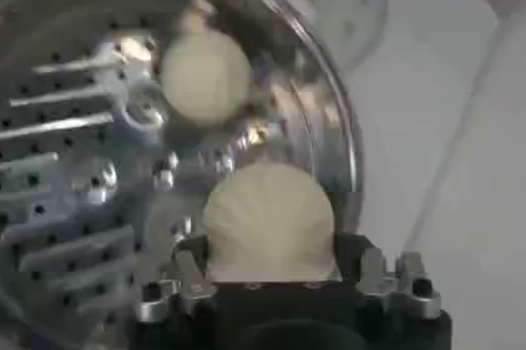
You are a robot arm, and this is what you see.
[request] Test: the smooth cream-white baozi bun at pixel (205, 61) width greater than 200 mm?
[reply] No
